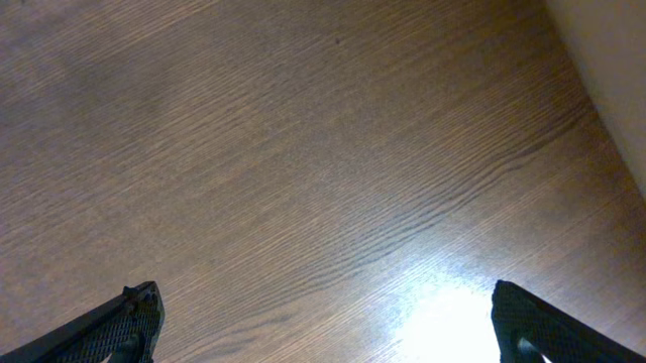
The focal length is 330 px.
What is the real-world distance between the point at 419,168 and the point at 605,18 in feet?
0.67

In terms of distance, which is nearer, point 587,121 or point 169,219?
point 169,219

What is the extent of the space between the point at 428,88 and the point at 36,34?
345 mm

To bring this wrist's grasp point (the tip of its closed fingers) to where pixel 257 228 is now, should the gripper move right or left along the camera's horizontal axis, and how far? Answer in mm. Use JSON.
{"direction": "left", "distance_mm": 55}

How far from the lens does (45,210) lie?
0.890 ft

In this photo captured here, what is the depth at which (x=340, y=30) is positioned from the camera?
302 mm

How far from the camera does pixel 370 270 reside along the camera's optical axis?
0.30 m

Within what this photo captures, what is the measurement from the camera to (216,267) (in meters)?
0.29

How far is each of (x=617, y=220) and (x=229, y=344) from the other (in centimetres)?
40.1

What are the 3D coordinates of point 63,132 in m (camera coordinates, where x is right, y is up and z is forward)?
(-0.217, 0.040, 0.274)

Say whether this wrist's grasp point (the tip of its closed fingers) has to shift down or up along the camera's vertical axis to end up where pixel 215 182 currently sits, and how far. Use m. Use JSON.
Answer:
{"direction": "up", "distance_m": 0.033}

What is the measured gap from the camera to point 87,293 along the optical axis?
10.78 inches

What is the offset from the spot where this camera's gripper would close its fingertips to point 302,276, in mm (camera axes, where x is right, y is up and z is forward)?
(-16, -52, 200)

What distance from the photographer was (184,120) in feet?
0.94

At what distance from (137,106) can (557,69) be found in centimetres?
40.3

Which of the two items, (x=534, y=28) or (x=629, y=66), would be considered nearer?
(x=629, y=66)

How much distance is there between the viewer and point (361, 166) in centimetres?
30.2

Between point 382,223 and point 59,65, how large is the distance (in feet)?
1.02

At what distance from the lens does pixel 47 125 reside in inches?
10.72

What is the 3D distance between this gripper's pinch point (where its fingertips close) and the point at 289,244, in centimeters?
20.2

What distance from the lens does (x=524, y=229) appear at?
32.0cm

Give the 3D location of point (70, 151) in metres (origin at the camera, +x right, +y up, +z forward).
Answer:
(-0.211, 0.024, 0.274)

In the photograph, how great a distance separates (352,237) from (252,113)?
5.67 inches

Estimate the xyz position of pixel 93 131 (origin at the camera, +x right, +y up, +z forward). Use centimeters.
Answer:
(-19.3, 4.1, 27.7)

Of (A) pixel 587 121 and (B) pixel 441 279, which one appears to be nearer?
(B) pixel 441 279
